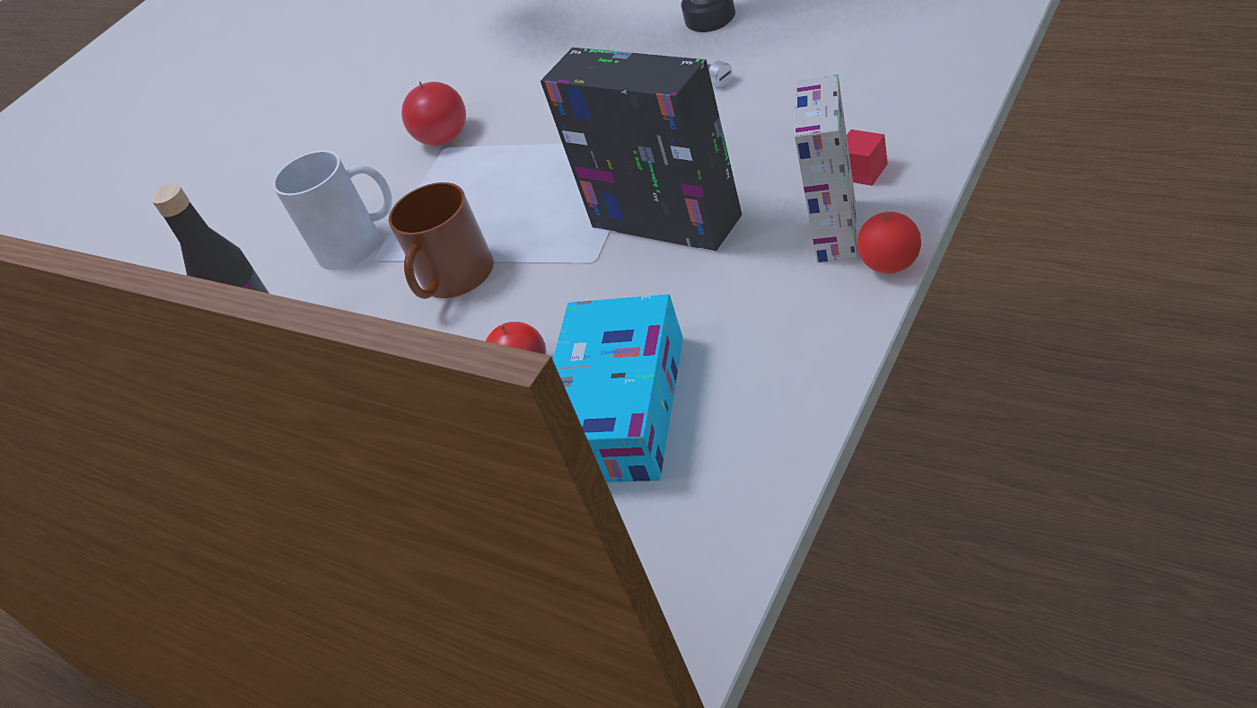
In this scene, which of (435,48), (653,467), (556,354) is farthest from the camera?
(435,48)

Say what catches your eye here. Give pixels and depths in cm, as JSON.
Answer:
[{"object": "mug", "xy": [330, 207], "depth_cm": 124.8}]

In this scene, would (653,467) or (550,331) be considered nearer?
(653,467)

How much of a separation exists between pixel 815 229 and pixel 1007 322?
1270mm

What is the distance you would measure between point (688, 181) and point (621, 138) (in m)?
0.079

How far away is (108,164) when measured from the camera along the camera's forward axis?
5.395 ft

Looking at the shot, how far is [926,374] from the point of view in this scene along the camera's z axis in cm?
216.2

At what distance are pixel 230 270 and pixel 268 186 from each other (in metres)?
0.409

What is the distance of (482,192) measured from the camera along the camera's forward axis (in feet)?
4.390

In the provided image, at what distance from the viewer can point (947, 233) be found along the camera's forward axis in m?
1.101

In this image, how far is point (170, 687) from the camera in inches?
69.44

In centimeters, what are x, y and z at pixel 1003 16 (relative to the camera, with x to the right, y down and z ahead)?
(45.1, -40.5, 132.1)

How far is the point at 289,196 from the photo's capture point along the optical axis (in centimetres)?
123.1

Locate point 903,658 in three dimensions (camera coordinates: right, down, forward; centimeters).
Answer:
(44.3, 48.9, 176.8)

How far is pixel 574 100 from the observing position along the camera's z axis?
43.11 inches

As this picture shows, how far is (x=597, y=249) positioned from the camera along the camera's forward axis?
1.205m

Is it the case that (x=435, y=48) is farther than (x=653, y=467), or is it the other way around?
(x=435, y=48)

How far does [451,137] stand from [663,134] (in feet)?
1.460
